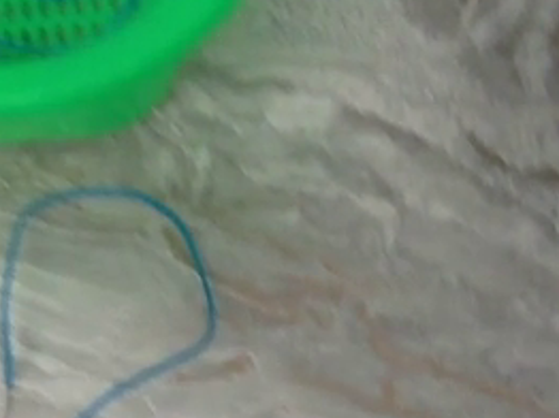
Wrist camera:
How far does the camera sit from the marbled worktop located at (412,352)?
Answer: Roughly 26.2cm
If you stretched a string from the marbled worktop located at (412,352) straight to the spot at pixel (250,67), how long would it be?
Answer: Roughly 11.1cm
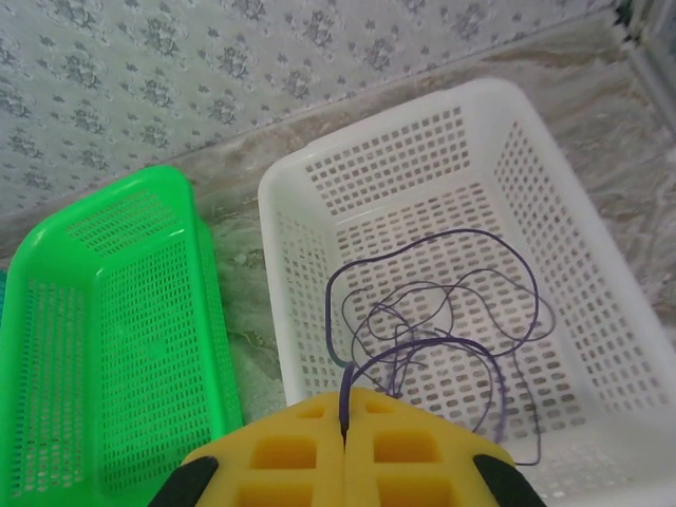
How far does the camera sit from the white basket located at (465,117)?
Answer: Roughly 39.9cm
If you stretched a string from the white basket located at (465,117) straight to the spot at pixel (220,49), how long would it be?
Answer: Roughly 30.6cm
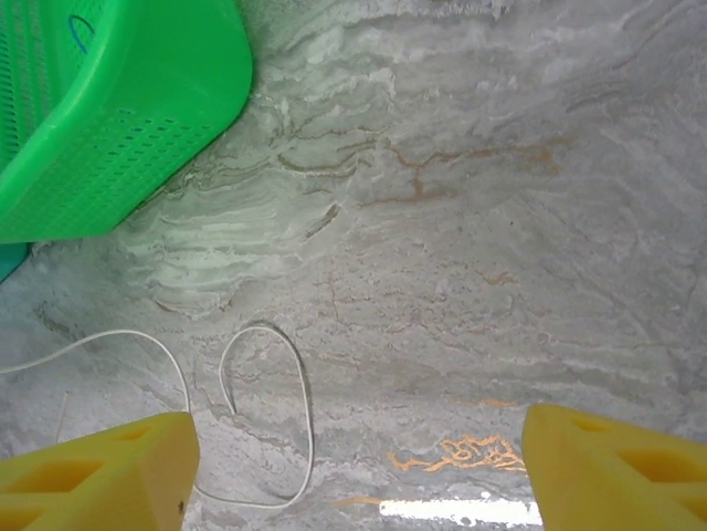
How far does the camera sit from the green basket located at (109,122)?
Answer: Roughly 18.9cm
If you stretched a string from the spot at pixel (464,499) straight to the green basket located at (109,122), how long would it be?
Answer: Roughly 21.7cm
